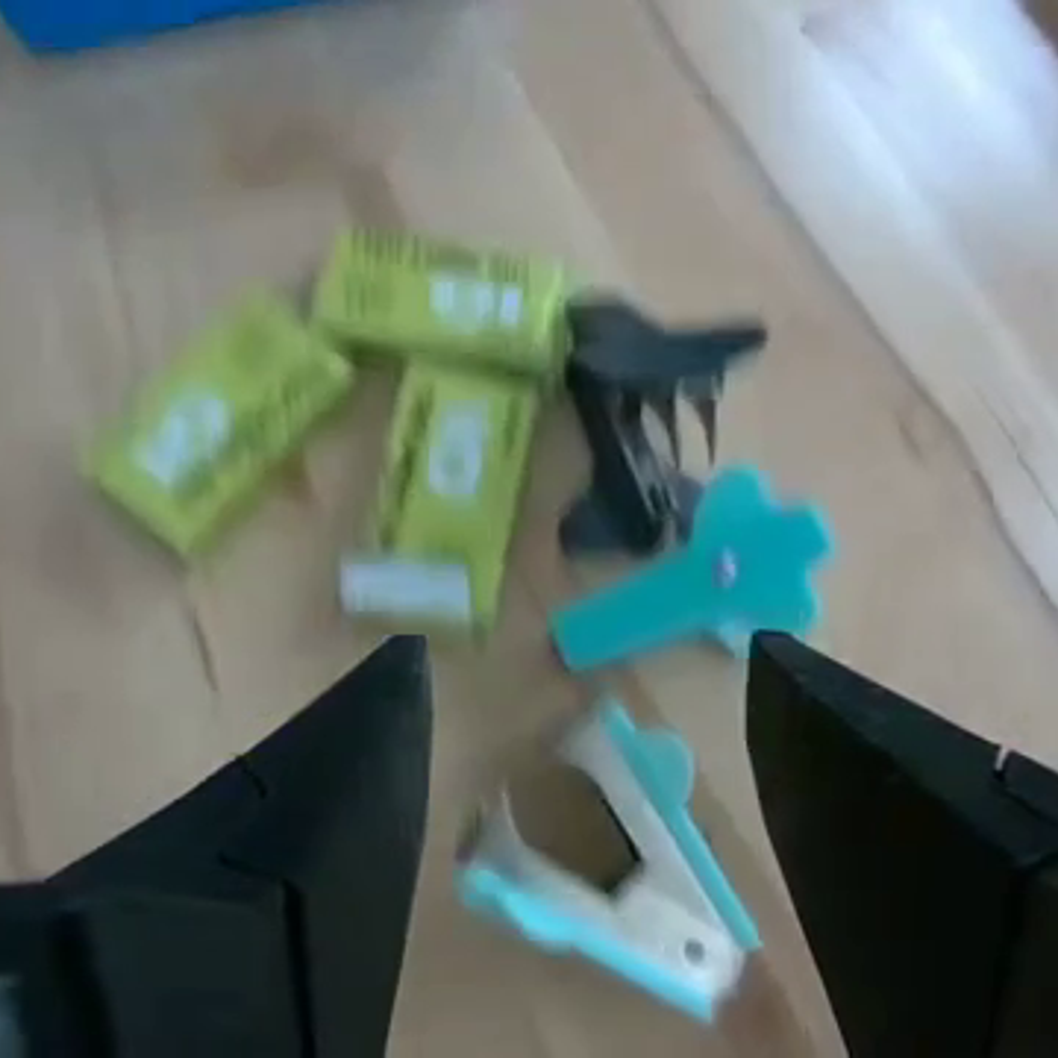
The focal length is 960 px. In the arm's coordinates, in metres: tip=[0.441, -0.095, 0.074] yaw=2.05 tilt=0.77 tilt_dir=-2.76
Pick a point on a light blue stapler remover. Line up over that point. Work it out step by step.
Light blue stapler remover: at (662, 927)
Where the gripper would land: (537, 795)
Offset right in the picture ~ 0.020 m
Offset up in the picture ~ -0.024 m
Picture right, in the arm's axes = (cos(yaw), sin(yaw)) = (cos(2.05), sin(2.05)) = (-0.461, 0.887)
Picture up, in the arm's axes = (-sin(yaw), cos(yaw)) = (-0.887, -0.461)
Move = offset right * picture right + offset up * picture up = 0.020 * (-0.461, 0.887) + (-0.024) * (-0.887, -0.461) = (0.012, 0.029) m
New position = tip + move = (0.441, -0.095) + (0.012, 0.029) = (0.453, -0.066) m
Length of the move = sqrt(0.012**2 + 0.029**2) = 0.031 m
Lined up to begin with (within 0.02 m)? 0.031 >= 0.02, so no
